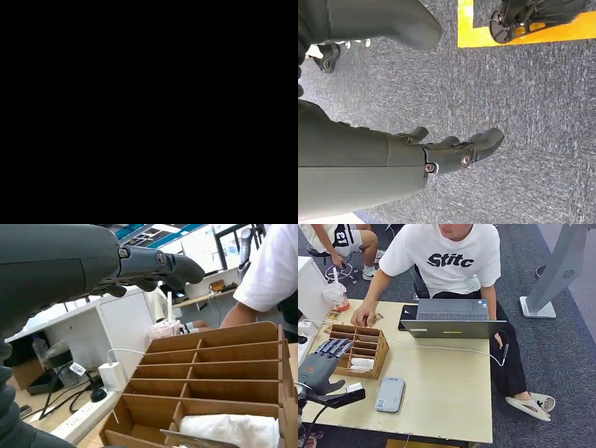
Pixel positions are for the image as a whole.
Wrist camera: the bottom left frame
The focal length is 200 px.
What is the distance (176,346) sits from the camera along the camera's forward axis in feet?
1.122

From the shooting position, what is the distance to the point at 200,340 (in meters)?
0.307

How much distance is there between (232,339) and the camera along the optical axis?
0.949ft

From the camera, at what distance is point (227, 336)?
0.955 ft

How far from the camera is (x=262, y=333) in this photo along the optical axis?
26.5 centimetres

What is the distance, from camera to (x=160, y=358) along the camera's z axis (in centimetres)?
33.2
